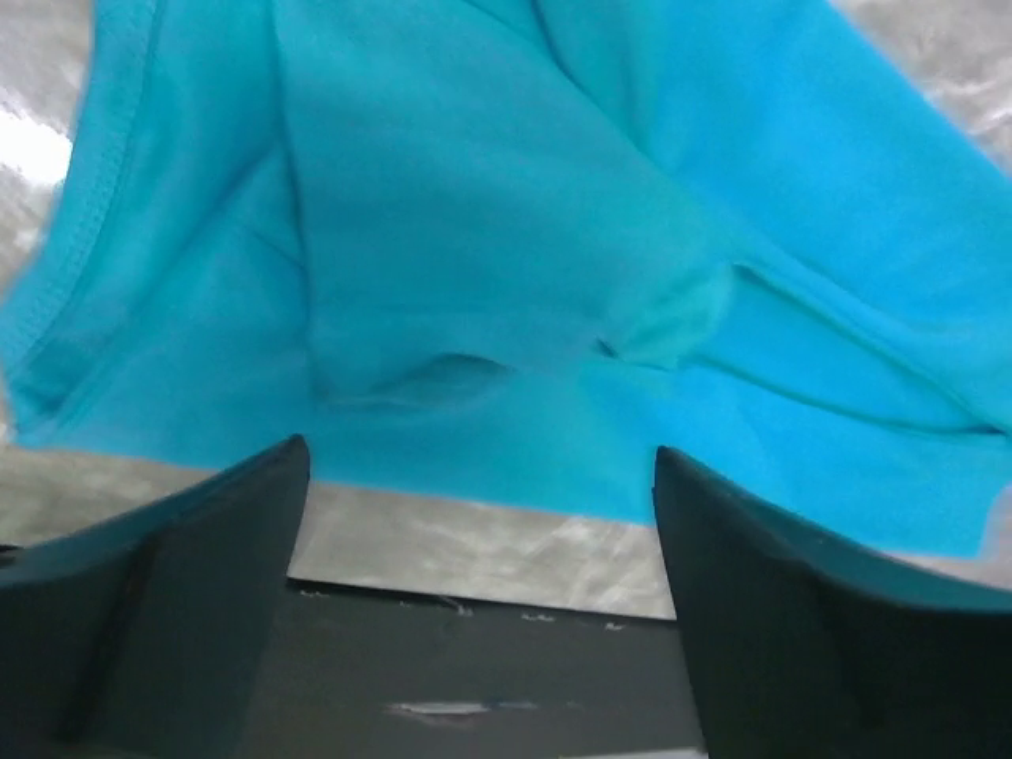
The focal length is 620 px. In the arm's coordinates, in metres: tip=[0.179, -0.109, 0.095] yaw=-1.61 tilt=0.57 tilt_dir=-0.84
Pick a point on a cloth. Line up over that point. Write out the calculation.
Cloth: pixel (500, 249)
Going straight down, the gripper lands at: (398, 340)
Offset right in the image ~ 0.035 m
Offset up in the image ~ 0.028 m
Image right, in the arm's axes = (cos(yaw), sin(yaw)) = (cos(-1.61), sin(-1.61)) = (-0.039, -0.999)
Image up, in the arm's axes = (-sin(yaw), cos(yaw)) = (0.999, -0.039)
Move = offset right * image right + offset up * image up = 0.035 * (-0.039, -0.999) + 0.028 * (0.999, -0.039) = (0.027, -0.036) m
Target = tip + move = (0.179, -0.109) + (0.027, -0.036) = (0.206, -0.145) m
Length of the move = sqrt(0.027**2 + (-0.036)**2) = 0.045 m
Lined up to begin with (within 0.02 m)? 0.045 >= 0.02, so no
